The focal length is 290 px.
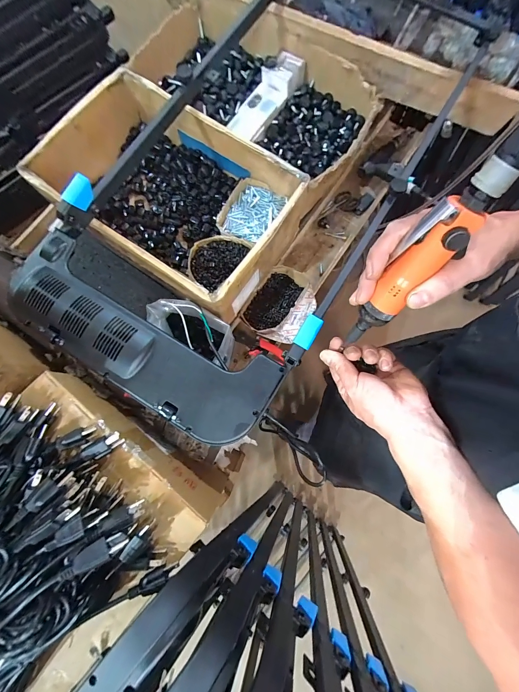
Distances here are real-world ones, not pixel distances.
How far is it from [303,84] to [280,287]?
1.853 ft

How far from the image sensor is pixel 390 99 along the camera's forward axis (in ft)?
2.739

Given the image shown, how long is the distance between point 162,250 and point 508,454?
762mm

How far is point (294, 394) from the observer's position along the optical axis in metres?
1.353

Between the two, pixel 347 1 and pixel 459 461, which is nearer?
pixel 459 461

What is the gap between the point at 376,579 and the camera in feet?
4.124

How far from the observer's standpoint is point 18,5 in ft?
3.282

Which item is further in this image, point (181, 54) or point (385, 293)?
point (181, 54)

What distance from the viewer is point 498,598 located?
26.0cm

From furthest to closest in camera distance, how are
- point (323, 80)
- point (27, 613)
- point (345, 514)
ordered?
point (345, 514)
point (323, 80)
point (27, 613)

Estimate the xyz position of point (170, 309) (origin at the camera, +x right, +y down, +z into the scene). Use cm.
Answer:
(-17.8, -7.3, 58.7)

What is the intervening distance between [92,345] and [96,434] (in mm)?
142

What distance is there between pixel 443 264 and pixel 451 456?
0.202 meters

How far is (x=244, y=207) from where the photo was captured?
730mm

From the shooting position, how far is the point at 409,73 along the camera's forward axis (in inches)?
28.40

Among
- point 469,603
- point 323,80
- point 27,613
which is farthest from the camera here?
point 323,80

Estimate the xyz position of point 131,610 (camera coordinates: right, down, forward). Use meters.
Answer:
(-0.175, 0.363, 0.404)

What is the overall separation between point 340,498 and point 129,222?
4.355 feet

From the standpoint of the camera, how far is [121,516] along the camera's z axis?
0.357m

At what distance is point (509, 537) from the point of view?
275 mm

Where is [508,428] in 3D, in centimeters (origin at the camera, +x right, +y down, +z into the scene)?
(22.3, 7.4, 26.4)

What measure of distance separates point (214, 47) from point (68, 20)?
2.275 ft

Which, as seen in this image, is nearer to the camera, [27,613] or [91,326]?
[27,613]
